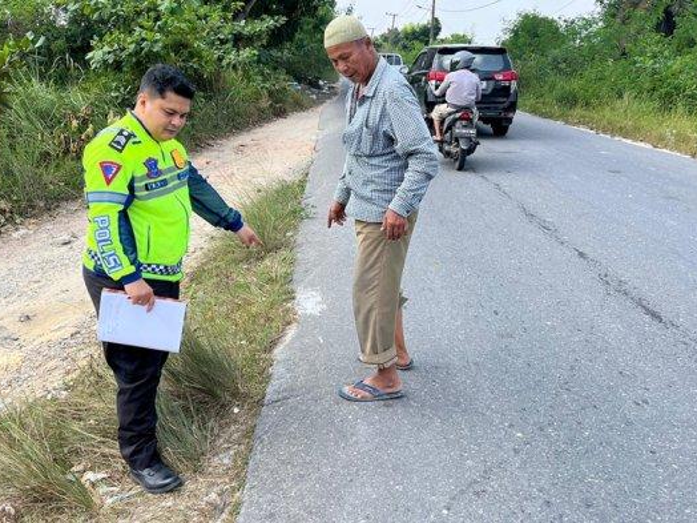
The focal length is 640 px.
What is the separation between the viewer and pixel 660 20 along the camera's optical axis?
71.1 ft

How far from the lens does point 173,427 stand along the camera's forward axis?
2704 millimetres

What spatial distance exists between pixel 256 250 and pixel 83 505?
10.5 feet

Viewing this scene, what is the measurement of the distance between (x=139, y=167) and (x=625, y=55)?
770 inches

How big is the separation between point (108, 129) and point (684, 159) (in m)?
9.68

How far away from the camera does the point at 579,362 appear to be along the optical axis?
3566 millimetres

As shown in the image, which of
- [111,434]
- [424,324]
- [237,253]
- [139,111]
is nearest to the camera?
[139,111]

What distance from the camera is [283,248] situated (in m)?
5.53

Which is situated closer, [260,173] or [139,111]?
[139,111]

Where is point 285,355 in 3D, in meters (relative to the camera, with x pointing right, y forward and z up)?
(-0.36, 3.61, -0.53)

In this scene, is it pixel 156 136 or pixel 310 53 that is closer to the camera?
pixel 156 136

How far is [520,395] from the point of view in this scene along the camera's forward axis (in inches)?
126

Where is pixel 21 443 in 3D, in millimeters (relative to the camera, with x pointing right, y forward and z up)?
(-1305, 2482, -729)

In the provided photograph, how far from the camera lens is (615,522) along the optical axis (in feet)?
7.68

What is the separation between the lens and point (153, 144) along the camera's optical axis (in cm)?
230

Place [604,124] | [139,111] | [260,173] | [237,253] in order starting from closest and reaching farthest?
[139,111]
[237,253]
[260,173]
[604,124]

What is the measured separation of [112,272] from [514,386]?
2077 millimetres

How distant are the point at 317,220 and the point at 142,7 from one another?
6851 mm

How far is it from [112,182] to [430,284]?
9.79 ft

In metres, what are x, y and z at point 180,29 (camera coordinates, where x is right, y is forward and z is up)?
(-2.89, 10.84, 3.97)

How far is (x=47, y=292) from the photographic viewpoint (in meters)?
5.33

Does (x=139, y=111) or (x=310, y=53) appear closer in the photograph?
(x=139, y=111)

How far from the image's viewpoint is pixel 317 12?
21.7m
